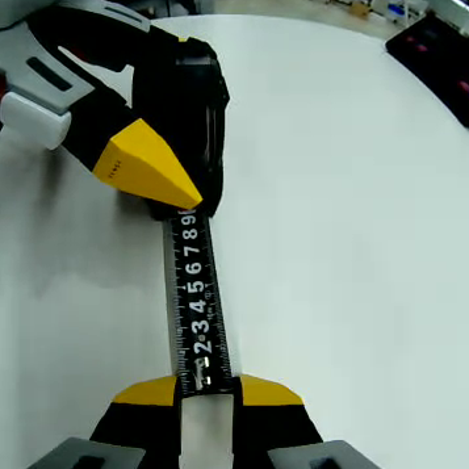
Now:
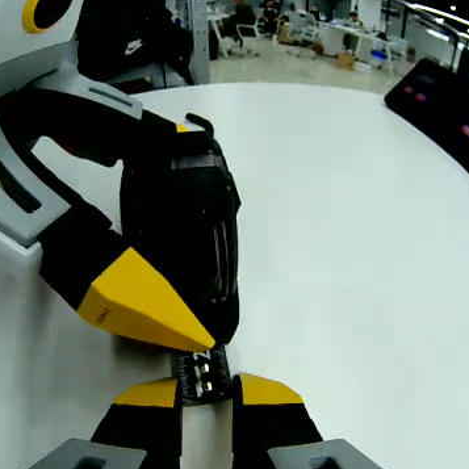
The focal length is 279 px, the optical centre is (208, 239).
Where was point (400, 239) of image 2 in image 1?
[380, 161]
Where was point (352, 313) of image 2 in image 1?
[328, 211]
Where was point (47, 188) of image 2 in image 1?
[76, 76]
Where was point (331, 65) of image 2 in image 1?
[345, 11]
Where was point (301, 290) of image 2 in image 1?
[283, 186]
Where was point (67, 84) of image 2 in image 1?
[86, 4]
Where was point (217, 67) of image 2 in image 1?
[224, 2]
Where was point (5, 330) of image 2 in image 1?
[15, 224]
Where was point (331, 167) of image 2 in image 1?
[322, 93]
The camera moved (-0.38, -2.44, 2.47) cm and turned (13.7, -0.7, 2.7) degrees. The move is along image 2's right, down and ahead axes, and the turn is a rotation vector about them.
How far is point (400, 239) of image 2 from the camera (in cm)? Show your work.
Same point in image 1: (380, 161)
Lens distortion: too large to triangulate
Depth: about 17.8 cm
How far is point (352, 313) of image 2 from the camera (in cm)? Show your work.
Same point in image 1: (328, 211)
Lens distortion: too large to triangulate
Depth: about 14.3 cm
